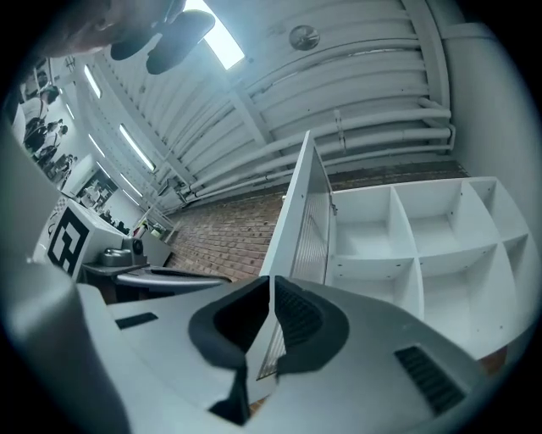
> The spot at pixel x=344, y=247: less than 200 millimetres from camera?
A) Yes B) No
B)
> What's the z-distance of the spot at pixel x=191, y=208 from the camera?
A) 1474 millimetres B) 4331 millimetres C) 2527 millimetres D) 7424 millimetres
C)
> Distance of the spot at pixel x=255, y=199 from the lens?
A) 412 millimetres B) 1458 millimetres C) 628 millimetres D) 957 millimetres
B)
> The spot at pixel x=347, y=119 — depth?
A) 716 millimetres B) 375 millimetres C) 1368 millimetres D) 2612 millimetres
A)
